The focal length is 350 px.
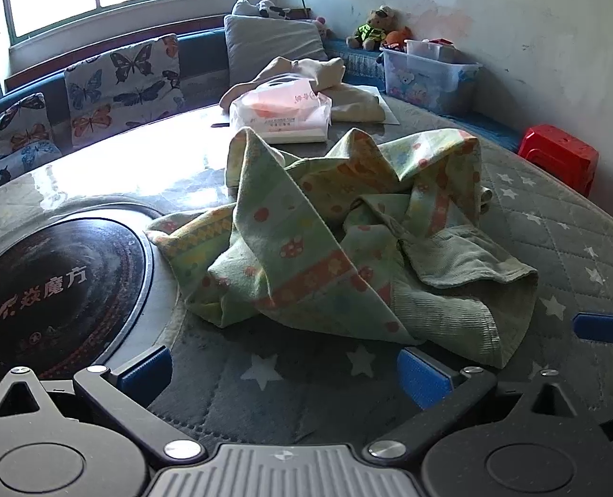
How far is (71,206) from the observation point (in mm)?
351

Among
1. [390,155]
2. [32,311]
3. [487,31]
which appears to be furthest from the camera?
[487,31]

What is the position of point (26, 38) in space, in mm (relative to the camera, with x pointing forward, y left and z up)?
(1519, 1917, 1520)

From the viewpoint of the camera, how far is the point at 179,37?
5.296ft

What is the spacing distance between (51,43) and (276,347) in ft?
8.621

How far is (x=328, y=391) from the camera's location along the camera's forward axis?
0.188 m

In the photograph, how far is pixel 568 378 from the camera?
18.0 cm

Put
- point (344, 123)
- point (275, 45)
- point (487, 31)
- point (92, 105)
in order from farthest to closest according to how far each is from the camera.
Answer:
point (275, 45), point (92, 105), point (487, 31), point (344, 123)

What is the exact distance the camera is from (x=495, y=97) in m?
1.408

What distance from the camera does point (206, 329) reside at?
0.219 meters

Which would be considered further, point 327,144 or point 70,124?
point 70,124

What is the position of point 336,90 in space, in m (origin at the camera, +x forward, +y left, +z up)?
(0.540, -0.052, 0.261)

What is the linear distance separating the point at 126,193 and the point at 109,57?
5.049 ft

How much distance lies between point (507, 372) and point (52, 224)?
0.455 m

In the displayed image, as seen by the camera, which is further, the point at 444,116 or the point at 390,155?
the point at 444,116

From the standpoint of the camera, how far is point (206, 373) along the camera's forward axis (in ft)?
0.637

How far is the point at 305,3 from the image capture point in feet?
7.076

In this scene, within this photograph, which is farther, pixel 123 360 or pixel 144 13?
pixel 144 13

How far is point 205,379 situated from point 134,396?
0.321 ft

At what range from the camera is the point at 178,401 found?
178 mm

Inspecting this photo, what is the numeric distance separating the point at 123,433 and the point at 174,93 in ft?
6.113

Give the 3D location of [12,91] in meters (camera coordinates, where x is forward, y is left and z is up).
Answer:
(1.248, 1.562, 0.886)

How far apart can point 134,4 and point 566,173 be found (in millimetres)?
2725
